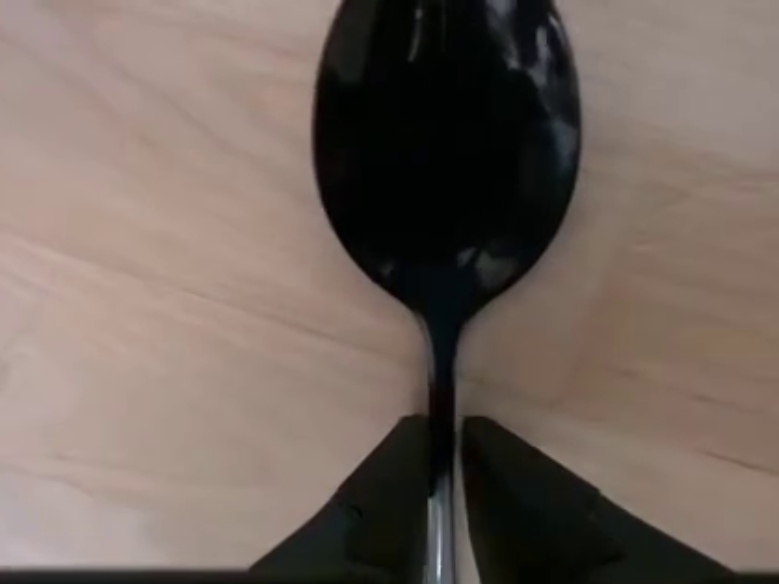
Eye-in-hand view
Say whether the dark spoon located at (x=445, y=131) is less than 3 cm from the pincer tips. no
